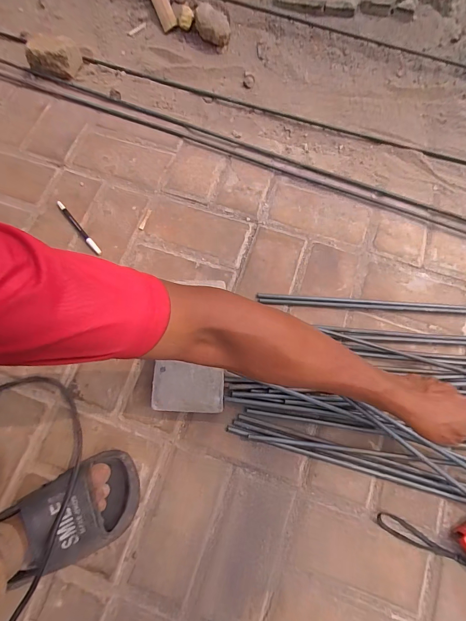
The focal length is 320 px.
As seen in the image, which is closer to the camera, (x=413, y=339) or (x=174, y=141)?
(x=413, y=339)

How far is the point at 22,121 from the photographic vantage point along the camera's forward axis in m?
0.704

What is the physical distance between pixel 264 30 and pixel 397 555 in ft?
3.488

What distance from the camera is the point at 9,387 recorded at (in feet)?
1.791

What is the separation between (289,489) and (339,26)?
3.157 feet

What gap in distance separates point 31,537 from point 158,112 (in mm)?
802

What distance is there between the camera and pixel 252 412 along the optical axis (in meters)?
0.520

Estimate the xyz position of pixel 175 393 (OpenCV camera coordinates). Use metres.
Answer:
(-0.087, 0.125, 0.480)

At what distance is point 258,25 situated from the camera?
0.752 m

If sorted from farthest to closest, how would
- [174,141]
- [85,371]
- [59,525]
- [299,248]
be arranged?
[174,141] > [299,248] > [85,371] > [59,525]

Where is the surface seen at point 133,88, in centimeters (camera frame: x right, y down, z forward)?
(-22.9, -51.1, 73.9)

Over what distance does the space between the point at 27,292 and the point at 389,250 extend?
1.947 ft

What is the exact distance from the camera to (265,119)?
0.714 metres

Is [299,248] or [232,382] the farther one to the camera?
[299,248]

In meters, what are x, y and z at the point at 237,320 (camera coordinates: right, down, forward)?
(0.004, 0.008, 0.277)

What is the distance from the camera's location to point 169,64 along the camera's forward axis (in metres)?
0.741

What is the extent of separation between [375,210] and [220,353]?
0.505 m

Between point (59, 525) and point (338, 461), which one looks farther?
point (338, 461)

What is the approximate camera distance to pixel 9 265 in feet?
0.615

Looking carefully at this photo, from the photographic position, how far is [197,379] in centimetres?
48.4

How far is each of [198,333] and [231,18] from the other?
2.821ft

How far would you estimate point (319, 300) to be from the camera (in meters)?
0.572

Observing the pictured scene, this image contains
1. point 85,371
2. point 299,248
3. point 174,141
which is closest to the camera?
point 85,371
